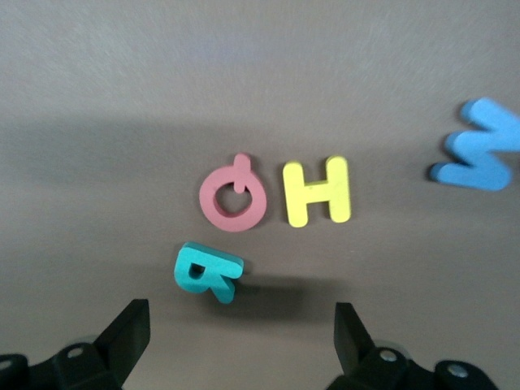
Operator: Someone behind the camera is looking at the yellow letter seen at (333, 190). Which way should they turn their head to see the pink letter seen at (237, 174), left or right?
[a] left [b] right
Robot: a
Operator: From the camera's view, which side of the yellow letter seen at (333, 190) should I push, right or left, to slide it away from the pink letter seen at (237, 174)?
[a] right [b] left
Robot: b
